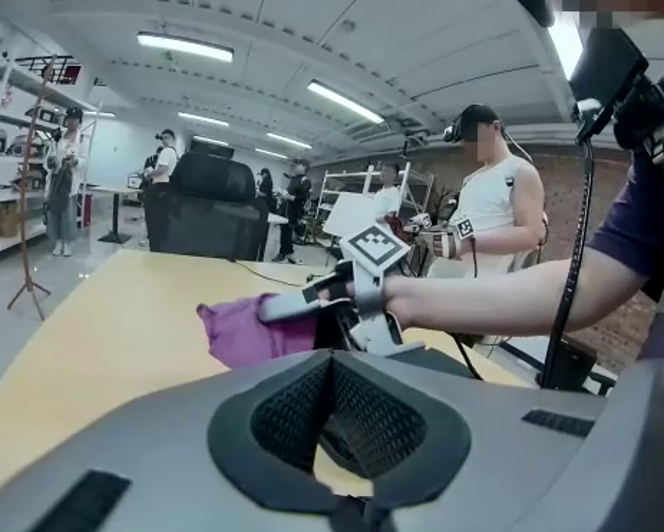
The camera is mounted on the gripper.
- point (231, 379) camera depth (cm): 8.1
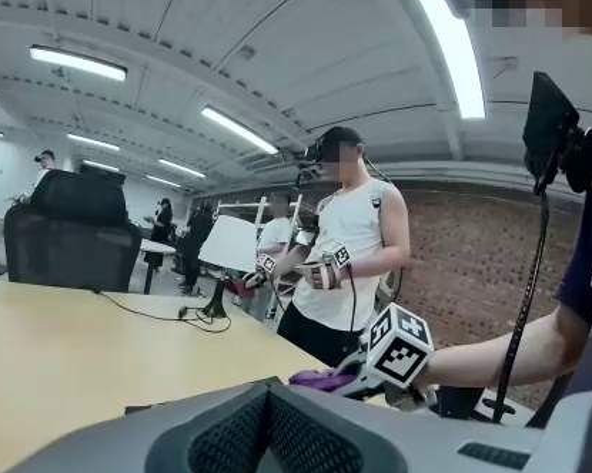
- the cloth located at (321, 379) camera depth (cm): 31.0
